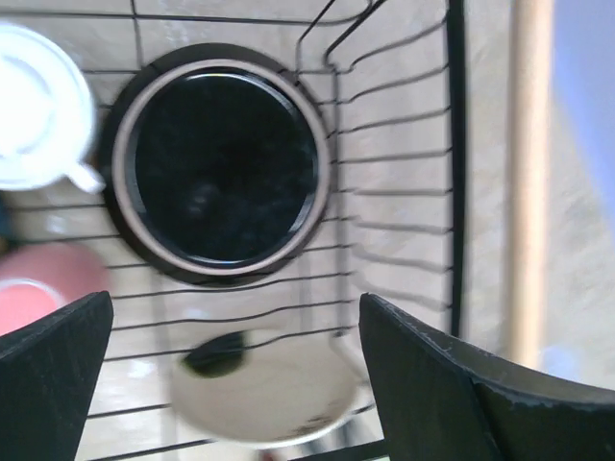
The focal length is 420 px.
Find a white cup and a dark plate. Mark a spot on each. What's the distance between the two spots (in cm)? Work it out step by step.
White cup: pixel (1, 100), depth ≈ 26.1 cm
Dark plate: pixel (213, 153), depth ≈ 32.8 cm
Difference across the image ≈ 13.0 cm
Depth difference = 32.8 - 26.1 = 6.7 cm
Total distance = sqrt(difference across the image^2 + depth difference^2) = sqrt(13.0^2 + 6.7^2) = 14.6 cm
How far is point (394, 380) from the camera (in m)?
0.111
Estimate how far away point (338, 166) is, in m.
0.399
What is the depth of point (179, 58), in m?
0.317
